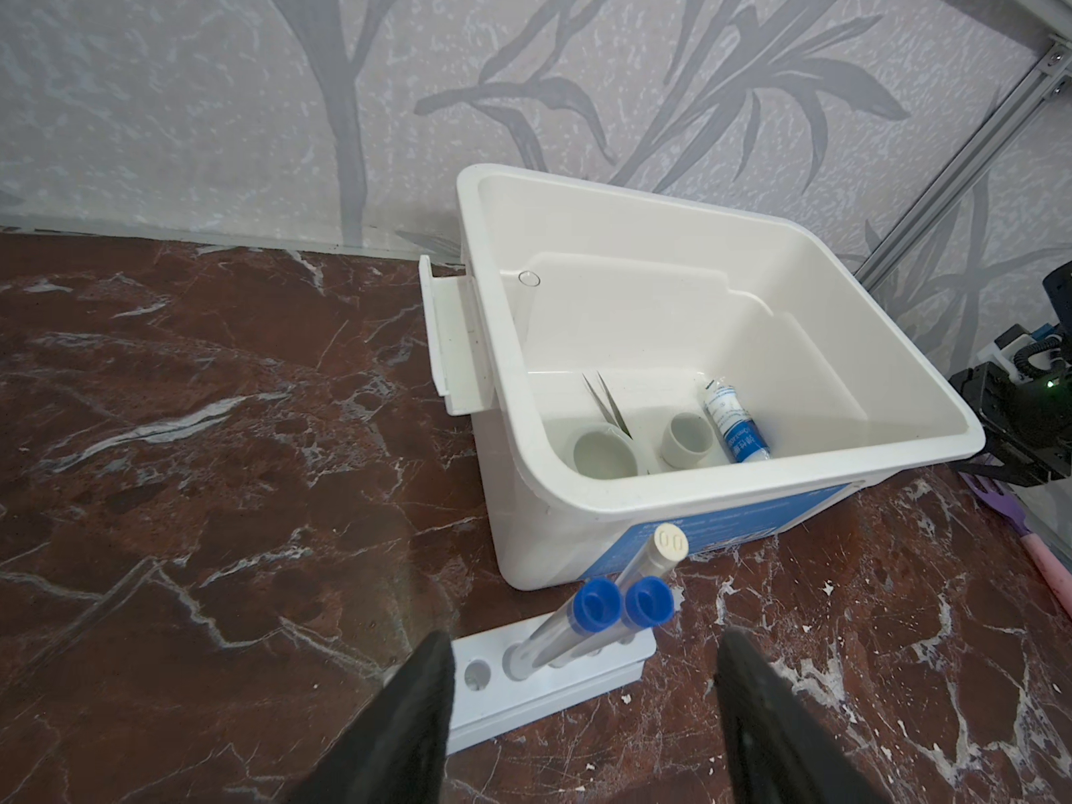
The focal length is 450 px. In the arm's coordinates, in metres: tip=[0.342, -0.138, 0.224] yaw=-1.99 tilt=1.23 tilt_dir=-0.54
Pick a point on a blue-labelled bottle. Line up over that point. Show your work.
Blue-labelled bottle: pixel (734, 424)
Where the gripper would land: (457, 775)
Error right in the picture: about 0.220 m
Error up in the picture: about 0.260 m
Picture right, in the arm's axes = (cos(yaw), sin(yaw)) = (cos(-1.99), sin(-1.99)) = (-0.407, -0.913)
Picture up, in the arm's axes = (-sin(yaw), cos(yaw)) = (0.913, -0.407)
Move = error right * picture right + error up * picture up = 0.220 * (-0.407, -0.913) + 0.260 * (0.913, -0.407) = (0.148, -0.307) m
Target = tip + move = (0.342, -0.138) + (0.148, -0.307) = (0.490, -0.445) m
Distance to move = sqrt(0.148^2 + (-0.307)^2) = 0.341 m
Lined up before the move (within 0.02 m)? 0.341 >= 0.02, so no
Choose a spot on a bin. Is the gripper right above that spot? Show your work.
Bin: pixel (640, 202)
Where the gripper would land: (457, 775)
Error right in the picture: about 0.059 m
Error up in the picture: about 0.309 m
Picture right, in the arm's axes = (cos(yaw), sin(yaw)) = (cos(-1.99), sin(-1.99)) = (-0.407, -0.913)
Picture up, in the arm's axes = (-sin(yaw), cos(yaw)) = (0.913, -0.407)
Move = error right * picture right + error up * picture up = 0.059 * (-0.407, -0.913) + 0.309 * (0.913, -0.407) = (0.258, -0.180) m
Target = tip + move = (0.342, -0.138) + (0.258, -0.180) = (0.600, -0.318) m
Distance to move = sqrt(0.258^2 + (-0.180)^2) = 0.315 m
Lined up (within 0.02 m)? 0.315 >= 0.02, so no
